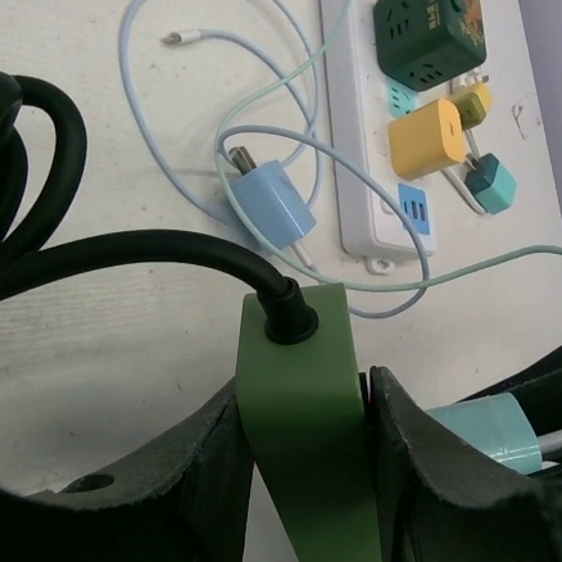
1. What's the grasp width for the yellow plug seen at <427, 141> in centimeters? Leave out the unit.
4.8
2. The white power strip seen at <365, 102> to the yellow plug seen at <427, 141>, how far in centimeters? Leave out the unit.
5.0
